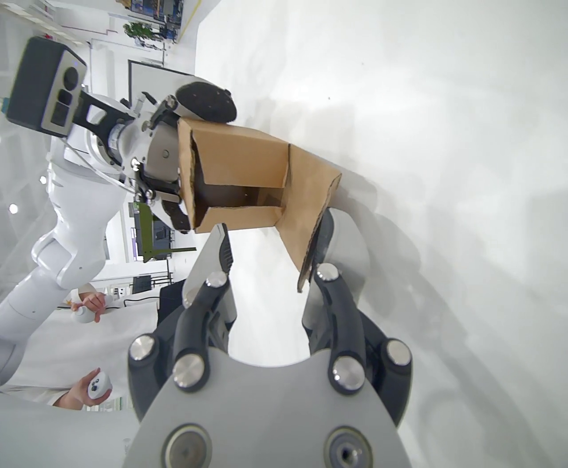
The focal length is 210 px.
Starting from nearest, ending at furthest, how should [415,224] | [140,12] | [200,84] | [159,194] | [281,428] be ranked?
[281,428]
[415,224]
[200,84]
[159,194]
[140,12]

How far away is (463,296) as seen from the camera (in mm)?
76

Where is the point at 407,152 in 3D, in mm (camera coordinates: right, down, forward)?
(58, -31, 93)

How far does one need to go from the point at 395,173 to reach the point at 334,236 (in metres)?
0.042

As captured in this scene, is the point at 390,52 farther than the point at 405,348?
Yes

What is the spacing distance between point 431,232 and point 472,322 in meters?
0.037

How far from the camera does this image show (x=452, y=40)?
7.2cm

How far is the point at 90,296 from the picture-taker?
2.187 ft

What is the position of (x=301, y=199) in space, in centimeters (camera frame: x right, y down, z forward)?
(1.5, -1.5, 14.8)

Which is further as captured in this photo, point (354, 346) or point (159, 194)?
point (159, 194)

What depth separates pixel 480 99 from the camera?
6.7 cm

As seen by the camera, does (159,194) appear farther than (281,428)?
Yes

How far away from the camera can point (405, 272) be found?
97mm

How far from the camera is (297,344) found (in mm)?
188

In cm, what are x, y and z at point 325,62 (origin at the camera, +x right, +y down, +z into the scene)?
(3.0, -10.4, 13.4)

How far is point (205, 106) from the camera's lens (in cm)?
19.0

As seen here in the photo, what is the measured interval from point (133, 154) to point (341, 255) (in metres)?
0.227

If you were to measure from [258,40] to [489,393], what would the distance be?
1.031 feet

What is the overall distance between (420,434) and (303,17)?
267mm

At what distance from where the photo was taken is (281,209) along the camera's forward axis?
17.7cm

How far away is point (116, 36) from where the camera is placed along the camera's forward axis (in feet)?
13.416

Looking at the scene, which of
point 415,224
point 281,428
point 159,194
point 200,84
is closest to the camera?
point 281,428

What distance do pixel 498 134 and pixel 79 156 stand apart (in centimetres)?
41.0
